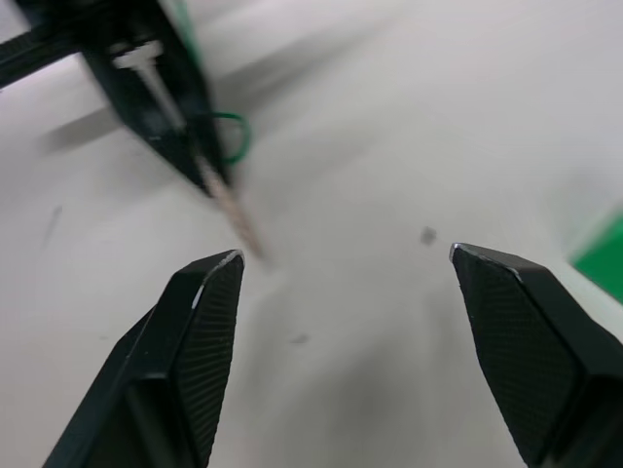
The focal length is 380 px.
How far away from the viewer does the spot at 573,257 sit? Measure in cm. 15.0 centimetres
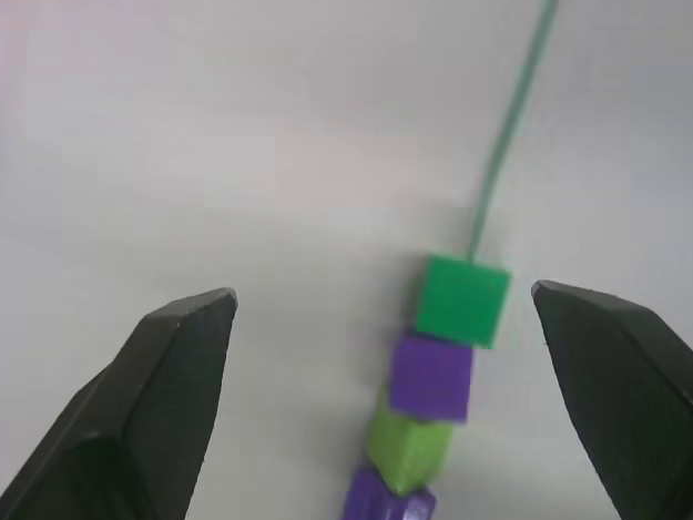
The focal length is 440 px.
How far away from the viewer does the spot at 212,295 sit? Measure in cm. 9.8 centimetres
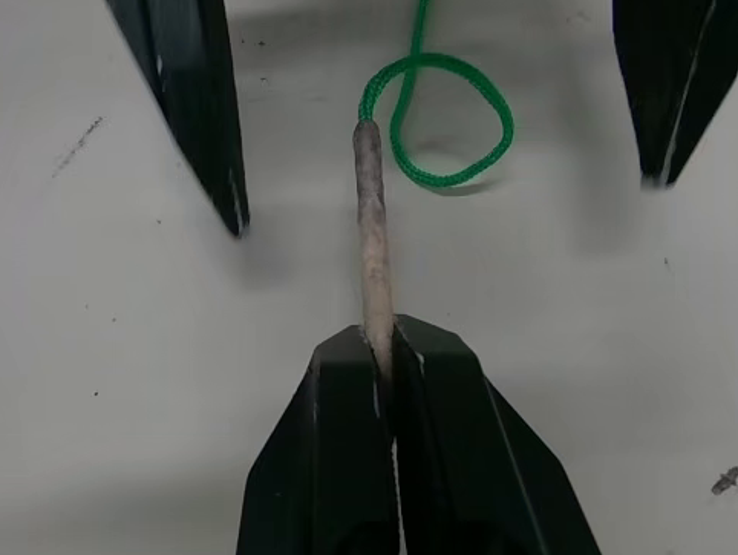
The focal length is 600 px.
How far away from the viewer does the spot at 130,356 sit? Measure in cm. 11.5 centimetres
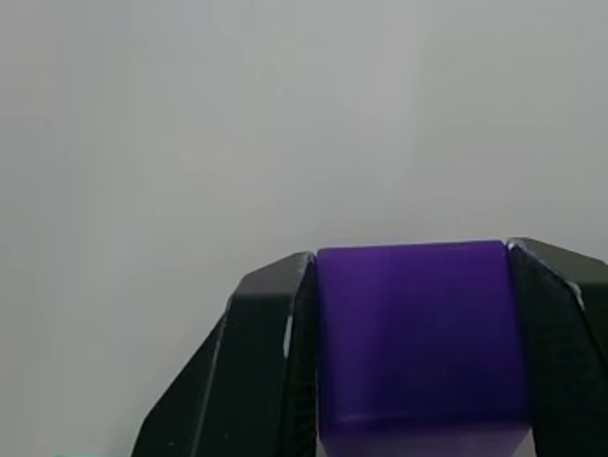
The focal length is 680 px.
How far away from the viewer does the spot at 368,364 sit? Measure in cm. 8.8 centimetres
